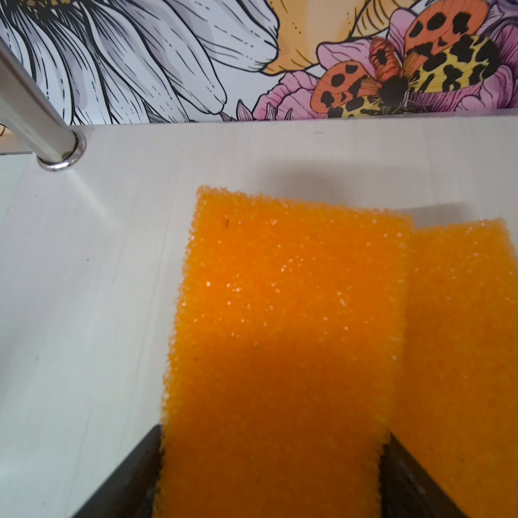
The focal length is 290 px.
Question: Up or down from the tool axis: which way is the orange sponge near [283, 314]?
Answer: Up.

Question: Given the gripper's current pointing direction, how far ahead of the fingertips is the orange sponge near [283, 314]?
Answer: Approximately 0.9 cm.

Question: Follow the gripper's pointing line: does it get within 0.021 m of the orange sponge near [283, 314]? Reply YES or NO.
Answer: NO.

